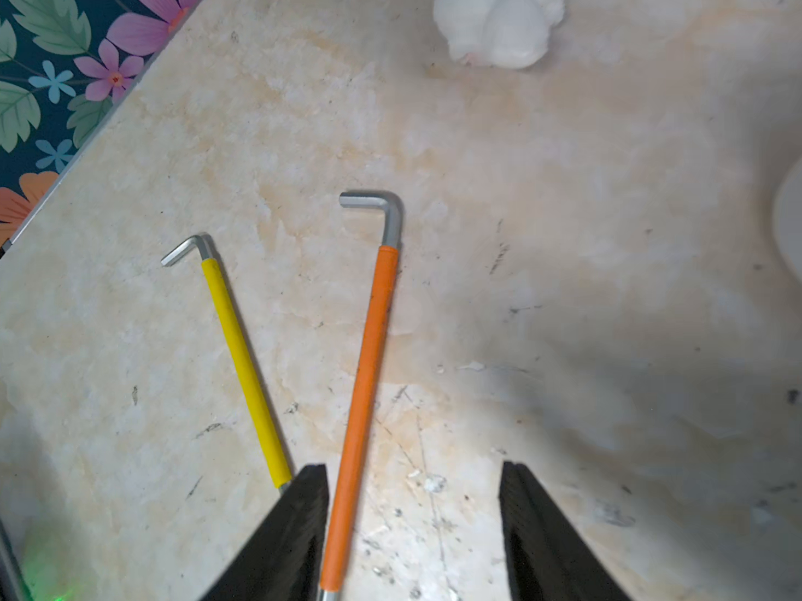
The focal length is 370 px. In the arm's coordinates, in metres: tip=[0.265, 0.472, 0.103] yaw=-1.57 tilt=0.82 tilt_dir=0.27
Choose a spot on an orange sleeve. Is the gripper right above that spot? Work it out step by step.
Orange sleeve: at (364, 386)
Where the gripper would land: (445, 452)
Error right in the image ~ -0.039 m
Error up in the image ~ 0.028 m
Image right, in the arm's axes = (cos(yaw), sin(yaw)) = (cos(-1.57), sin(-1.57)) = (0.001, -1.000)
Image up, in the arm's axes = (-sin(yaw), cos(yaw)) = (1.000, 0.001)
Move = error right * image right + error up * image up = -0.039 * (0.001, -1.000) + 0.028 * (1.000, 0.001) = (0.028, 0.039) m
Target = tip + move = (0.265, 0.472) + (0.028, 0.039) = (0.293, 0.511) m
Length of the move = sqrt(0.028**2 + 0.039**2) = 0.048 m
Lined up (within 0.02 m)? 0.048 >= 0.02, so no
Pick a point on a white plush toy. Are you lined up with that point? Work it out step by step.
White plush toy: at (496, 13)
Where the gripper would land: (445, 452)
Error right in the image ~ 0.039 m
Error up in the image ~ 0.198 m
Image right, in the arm's axes = (cos(yaw), sin(yaw)) = (cos(-1.57), sin(-1.57)) = (0.001, -1.000)
Image up, in the arm's axes = (-sin(yaw), cos(yaw)) = (1.000, 0.001)
Move = error right * image right + error up * image up = 0.039 * (0.001, -1.000) + 0.198 * (1.000, 0.001) = (0.198, -0.039) m
Target = tip + move = (0.265, 0.472) + (0.198, -0.039) = (0.463, 0.433) m
Length of the move = sqrt(0.198**2 + (-0.039)**2) = 0.202 m
Lined up (within 0.02 m)? 0.202 >= 0.02, so no
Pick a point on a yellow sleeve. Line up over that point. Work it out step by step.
Yellow sleeve: at (244, 364)
Where the gripper would land: (445, 452)
Error right in the image ~ -0.112 m
Error up in the image ~ 0.040 m
Image right, in the arm's axes = (cos(yaw), sin(yaw)) = (cos(-1.57), sin(-1.57)) = (0.001, -1.000)
Image up, in the arm's axes = (-sin(yaw), cos(yaw)) = (1.000, 0.001)
Move = error right * image right + error up * image up = -0.112 * (0.001, -1.000) + 0.040 * (1.000, 0.001) = (0.040, 0.112) m
Target = tip + move = (0.265, 0.472) + (0.040, 0.112) = (0.305, 0.584) m
Length of the move = sqrt(0.040**2 + 0.112**2) = 0.119 m
Lined up already (within 0.02 m)? 0.119 >= 0.02, so no
